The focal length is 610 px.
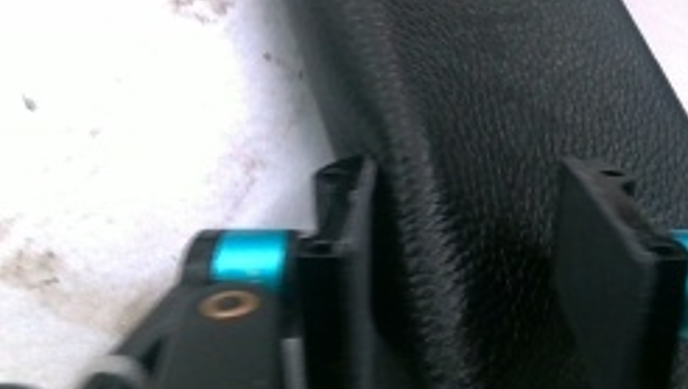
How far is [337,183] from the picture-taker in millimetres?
93

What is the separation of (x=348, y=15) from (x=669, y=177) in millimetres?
75

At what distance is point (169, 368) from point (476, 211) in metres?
0.055

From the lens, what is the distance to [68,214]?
106 millimetres

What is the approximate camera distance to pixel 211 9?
138mm

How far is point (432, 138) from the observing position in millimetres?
102

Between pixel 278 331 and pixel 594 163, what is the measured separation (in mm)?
57

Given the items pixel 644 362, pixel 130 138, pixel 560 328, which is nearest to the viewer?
pixel 644 362

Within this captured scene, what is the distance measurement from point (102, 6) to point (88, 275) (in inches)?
2.34

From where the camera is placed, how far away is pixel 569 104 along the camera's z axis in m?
0.121

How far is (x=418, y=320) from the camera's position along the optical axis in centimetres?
8.7

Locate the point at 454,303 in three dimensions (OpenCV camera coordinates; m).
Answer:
(0.017, 0.016, 0.089)

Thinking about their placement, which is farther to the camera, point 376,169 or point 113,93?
point 113,93

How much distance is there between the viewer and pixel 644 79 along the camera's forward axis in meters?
0.139

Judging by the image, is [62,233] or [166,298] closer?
[166,298]

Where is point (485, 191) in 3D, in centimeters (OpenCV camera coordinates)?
(2.4, 0.0, 10.0)

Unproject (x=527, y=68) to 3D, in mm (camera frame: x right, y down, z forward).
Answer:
(38, -26, 123)

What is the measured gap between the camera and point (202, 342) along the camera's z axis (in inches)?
2.58

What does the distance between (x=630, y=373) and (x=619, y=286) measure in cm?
1.1

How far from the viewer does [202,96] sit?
0.411 ft

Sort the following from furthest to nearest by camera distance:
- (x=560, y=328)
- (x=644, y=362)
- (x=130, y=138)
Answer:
(x=130, y=138) → (x=560, y=328) → (x=644, y=362)

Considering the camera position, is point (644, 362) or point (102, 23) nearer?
point (644, 362)

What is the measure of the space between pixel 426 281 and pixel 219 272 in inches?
1.18
